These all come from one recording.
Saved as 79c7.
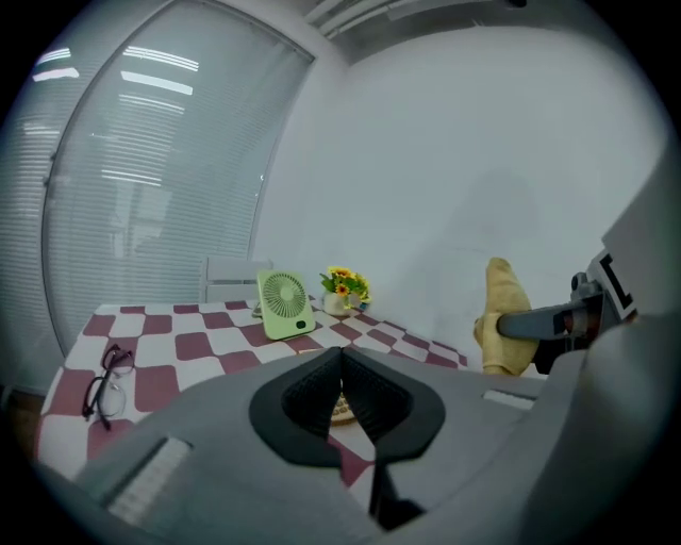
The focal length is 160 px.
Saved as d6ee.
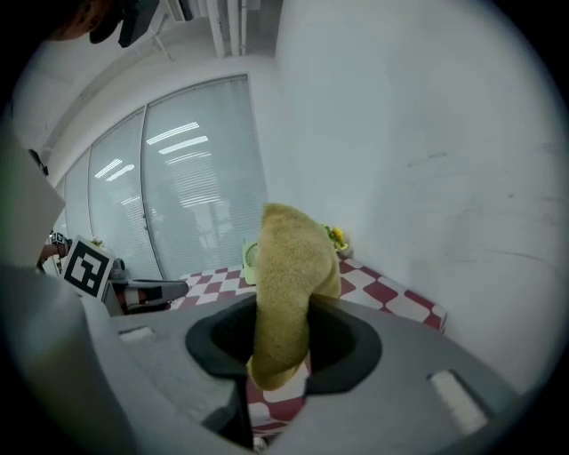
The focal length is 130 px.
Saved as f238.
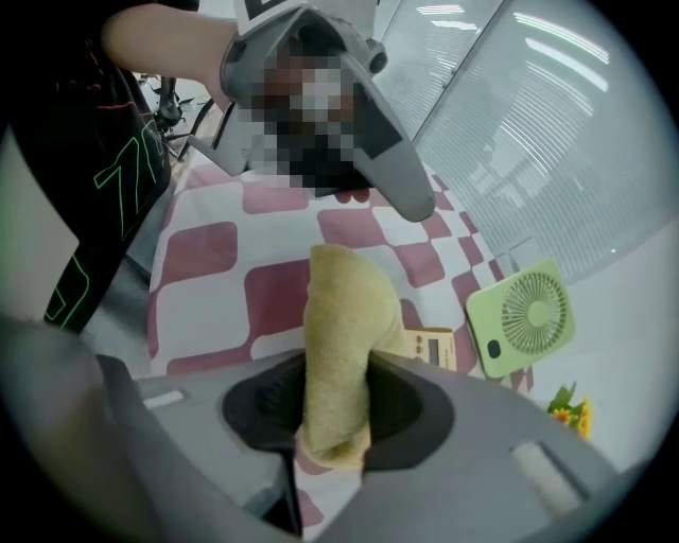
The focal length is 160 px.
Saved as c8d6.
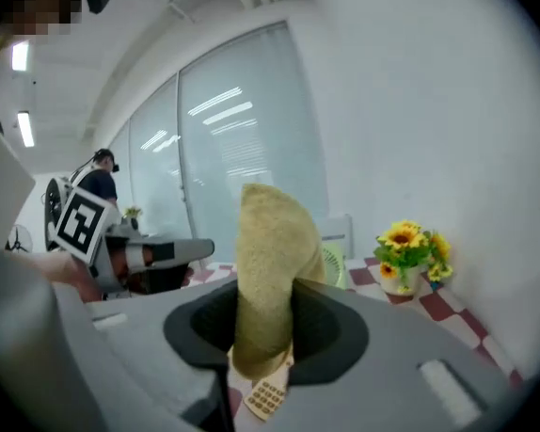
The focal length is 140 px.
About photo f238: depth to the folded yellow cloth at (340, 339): 9.1cm.
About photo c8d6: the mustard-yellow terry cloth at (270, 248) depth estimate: 9.6cm.
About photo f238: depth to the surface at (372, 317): 9.7cm.
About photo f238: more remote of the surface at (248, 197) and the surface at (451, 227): The surface at (451, 227).
